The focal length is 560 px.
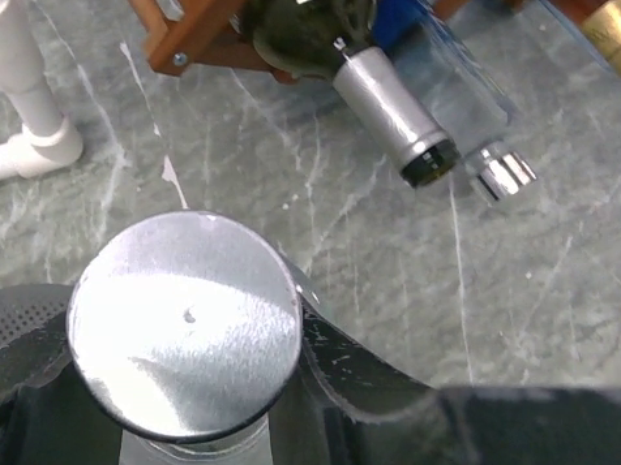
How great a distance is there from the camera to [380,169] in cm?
44.0

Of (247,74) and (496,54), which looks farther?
(496,54)

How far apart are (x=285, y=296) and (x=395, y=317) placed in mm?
333

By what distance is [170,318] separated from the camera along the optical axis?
7.6cm

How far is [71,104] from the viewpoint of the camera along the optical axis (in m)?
0.424

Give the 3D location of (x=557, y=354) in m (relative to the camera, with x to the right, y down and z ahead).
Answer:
(0.166, 0.083, 0.414)

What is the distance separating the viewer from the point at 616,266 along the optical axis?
44.0 centimetres

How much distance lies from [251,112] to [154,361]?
0.385 metres

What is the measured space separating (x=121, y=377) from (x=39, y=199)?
1.221 feet

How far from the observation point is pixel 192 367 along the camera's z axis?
7.5cm

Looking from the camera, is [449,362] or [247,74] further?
[247,74]

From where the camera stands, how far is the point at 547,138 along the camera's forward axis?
46.7 cm

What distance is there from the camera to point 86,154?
41.3 centimetres

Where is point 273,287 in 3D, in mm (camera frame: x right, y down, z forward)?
(-6, 8, 82)

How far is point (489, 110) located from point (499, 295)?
0.462ft

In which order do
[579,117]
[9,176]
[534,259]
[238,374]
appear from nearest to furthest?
[238,374] → [9,176] → [534,259] → [579,117]

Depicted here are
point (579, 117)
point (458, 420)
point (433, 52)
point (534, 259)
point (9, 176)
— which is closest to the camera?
point (458, 420)

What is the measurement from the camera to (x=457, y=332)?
0.409 meters

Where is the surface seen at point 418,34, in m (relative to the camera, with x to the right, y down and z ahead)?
(0.066, -0.124, 0.359)

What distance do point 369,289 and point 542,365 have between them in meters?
0.124

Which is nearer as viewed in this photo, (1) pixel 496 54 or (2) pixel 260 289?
(2) pixel 260 289

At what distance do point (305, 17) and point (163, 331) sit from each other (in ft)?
0.779

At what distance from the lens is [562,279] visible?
0.431m
